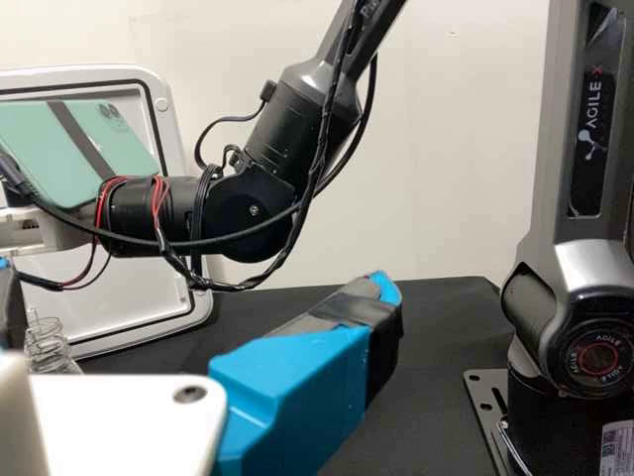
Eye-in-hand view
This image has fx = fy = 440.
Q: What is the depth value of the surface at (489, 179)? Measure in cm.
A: 71.4 cm
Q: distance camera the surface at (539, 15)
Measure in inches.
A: 25.4 in
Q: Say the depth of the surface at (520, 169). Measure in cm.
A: 70.7 cm
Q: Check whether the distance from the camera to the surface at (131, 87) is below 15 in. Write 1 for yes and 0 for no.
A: 0
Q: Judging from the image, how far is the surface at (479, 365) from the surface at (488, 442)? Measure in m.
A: 0.126 m
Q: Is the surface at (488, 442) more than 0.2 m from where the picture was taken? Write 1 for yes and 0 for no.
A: 1
